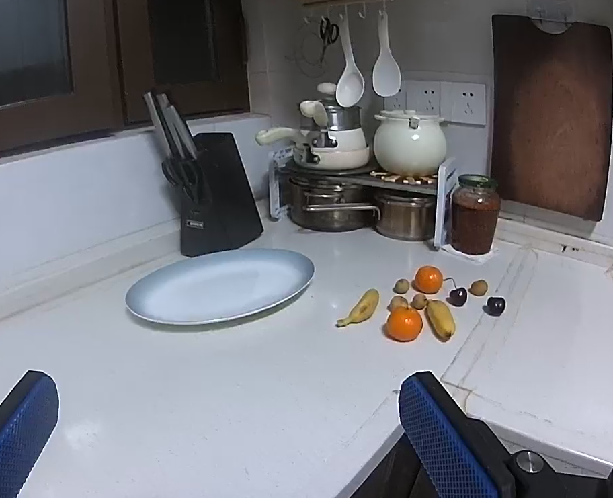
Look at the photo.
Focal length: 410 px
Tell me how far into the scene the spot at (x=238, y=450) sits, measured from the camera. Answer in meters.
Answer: 0.350
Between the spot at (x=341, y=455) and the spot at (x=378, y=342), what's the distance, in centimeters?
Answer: 19.8
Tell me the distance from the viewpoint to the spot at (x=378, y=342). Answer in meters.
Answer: 0.525
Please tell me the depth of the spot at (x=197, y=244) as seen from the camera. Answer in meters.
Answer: 0.770
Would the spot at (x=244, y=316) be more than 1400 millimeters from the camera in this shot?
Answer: No
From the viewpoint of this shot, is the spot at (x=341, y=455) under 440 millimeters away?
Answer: Yes
